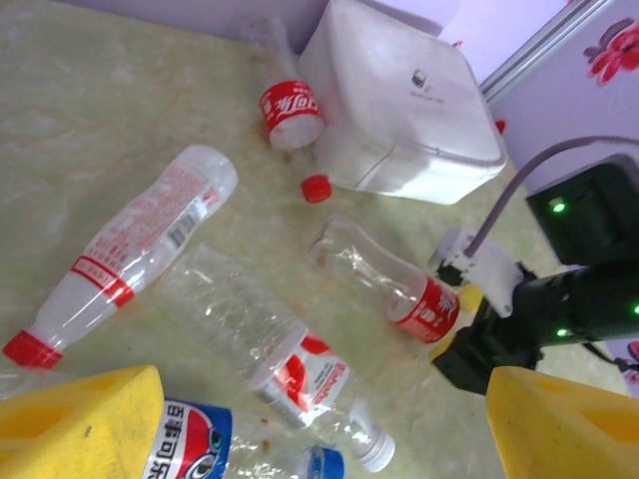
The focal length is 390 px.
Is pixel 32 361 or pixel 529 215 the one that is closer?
pixel 32 361

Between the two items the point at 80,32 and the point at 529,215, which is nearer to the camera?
the point at 80,32

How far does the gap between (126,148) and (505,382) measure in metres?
0.374

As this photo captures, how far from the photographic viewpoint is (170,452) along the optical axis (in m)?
0.229

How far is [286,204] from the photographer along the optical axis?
0.427 meters

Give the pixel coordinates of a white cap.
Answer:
(378, 453)

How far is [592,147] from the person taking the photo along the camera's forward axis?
660 mm

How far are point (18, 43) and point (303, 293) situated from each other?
0.350m

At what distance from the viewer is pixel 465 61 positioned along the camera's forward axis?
0.583 m

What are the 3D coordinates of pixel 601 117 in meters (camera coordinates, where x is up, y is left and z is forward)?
(0.203, -0.469, 0.646)

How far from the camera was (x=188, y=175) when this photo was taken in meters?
0.313

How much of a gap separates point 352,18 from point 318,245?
0.942 feet

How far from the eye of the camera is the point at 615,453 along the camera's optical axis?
59mm

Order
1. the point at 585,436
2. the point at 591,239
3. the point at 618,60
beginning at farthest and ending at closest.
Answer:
the point at 618,60 > the point at 591,239 > the point at 585,436

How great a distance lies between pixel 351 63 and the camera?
1.436 ft

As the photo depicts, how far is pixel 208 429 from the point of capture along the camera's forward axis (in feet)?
0.808

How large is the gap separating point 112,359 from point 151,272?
7.0cm

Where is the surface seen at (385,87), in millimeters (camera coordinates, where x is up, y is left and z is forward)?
(175, -76, 451)
